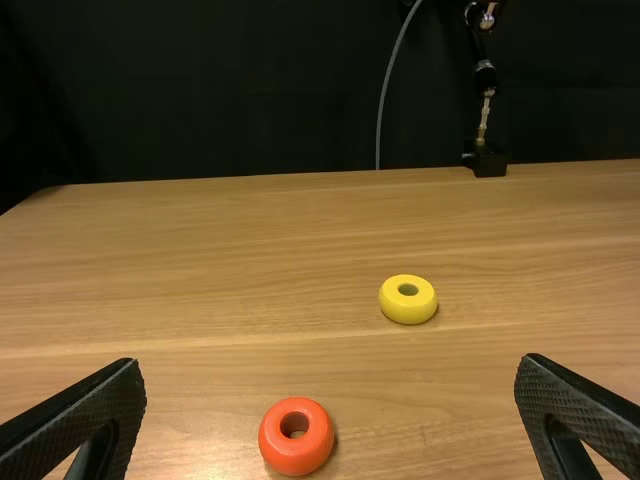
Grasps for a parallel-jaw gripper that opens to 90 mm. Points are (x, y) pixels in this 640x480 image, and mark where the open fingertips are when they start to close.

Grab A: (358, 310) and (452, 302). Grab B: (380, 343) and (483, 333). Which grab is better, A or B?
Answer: A

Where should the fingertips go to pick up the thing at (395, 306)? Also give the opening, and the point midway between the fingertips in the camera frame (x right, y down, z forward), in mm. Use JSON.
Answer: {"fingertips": [[366, 300], [449, 311]], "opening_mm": 69, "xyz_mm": [70, 57, 328]}

